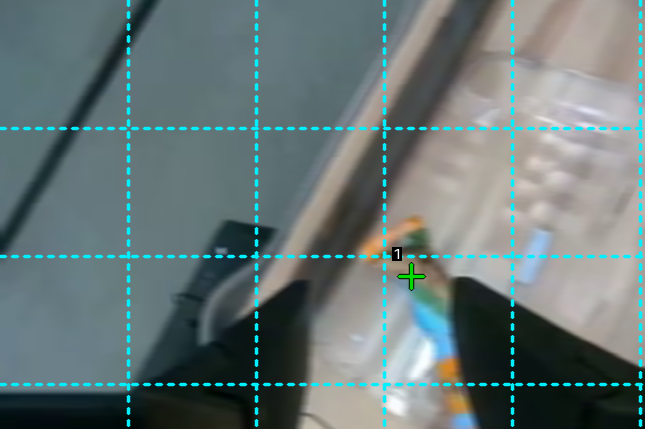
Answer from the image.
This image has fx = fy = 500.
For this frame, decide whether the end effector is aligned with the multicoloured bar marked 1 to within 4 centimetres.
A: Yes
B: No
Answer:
B
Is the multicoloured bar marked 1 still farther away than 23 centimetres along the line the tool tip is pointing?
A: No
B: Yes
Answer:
A
